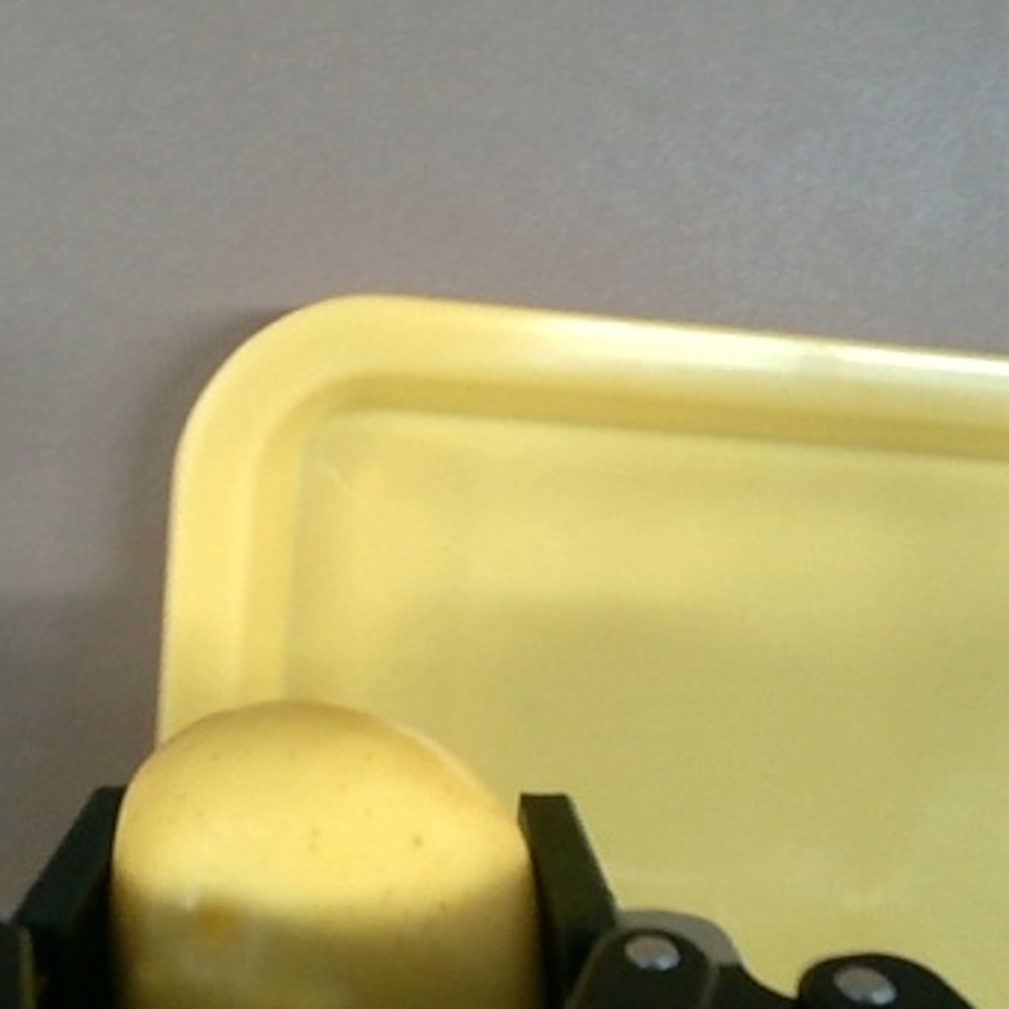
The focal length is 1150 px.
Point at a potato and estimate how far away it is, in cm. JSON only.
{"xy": [324, 909], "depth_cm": 11.8}
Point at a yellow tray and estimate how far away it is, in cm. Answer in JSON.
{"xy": [936, 658], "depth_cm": 25.2}
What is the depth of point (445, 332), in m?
0.222
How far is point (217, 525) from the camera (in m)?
0.225
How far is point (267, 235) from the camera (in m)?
0.229
